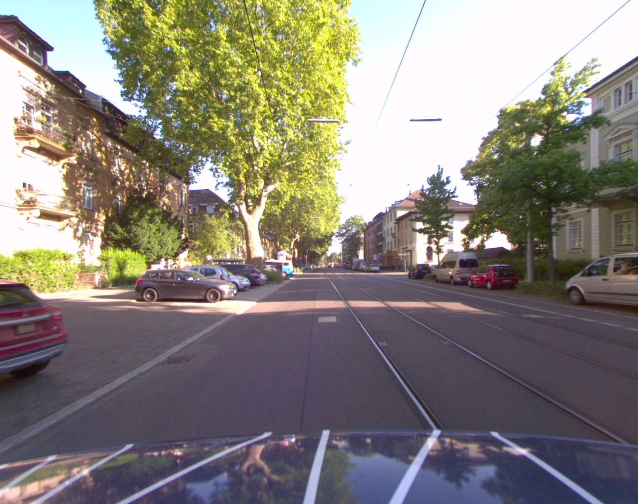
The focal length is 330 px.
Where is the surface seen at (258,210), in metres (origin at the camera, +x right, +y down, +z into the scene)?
(-4.96, -3.40, 27.70)

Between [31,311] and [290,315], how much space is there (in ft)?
23.2

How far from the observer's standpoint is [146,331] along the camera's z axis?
28.6ft

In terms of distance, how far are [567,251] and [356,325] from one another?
2031 centimetres

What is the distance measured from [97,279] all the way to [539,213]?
24398 millimetres

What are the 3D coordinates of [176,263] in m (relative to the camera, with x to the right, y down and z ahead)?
(-14.51, 1.26, 33.79)

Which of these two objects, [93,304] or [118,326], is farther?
[93,304]

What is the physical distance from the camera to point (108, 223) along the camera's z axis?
2662cm

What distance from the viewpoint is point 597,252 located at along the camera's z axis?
1878 centimetres

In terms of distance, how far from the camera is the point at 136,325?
965 cm

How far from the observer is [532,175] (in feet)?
42.3

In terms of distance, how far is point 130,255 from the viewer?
22626 millimetres

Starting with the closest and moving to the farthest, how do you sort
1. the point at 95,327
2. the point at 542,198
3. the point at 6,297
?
the point at 6,297 < the point at 95,327 < the point at 542,198

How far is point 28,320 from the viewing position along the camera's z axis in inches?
168

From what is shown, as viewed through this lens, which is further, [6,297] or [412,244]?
[412,244]

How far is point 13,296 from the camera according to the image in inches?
176

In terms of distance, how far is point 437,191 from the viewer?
30.2m

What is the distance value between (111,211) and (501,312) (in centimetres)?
2859

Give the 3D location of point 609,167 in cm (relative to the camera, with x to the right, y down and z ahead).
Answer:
(1328, -384, 1478)

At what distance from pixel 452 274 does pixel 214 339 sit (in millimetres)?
19897

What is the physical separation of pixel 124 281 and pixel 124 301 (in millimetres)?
8788

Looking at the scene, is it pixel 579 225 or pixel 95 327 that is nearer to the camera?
pixel 95 327

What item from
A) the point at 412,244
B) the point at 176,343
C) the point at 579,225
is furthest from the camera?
the point at 412,244
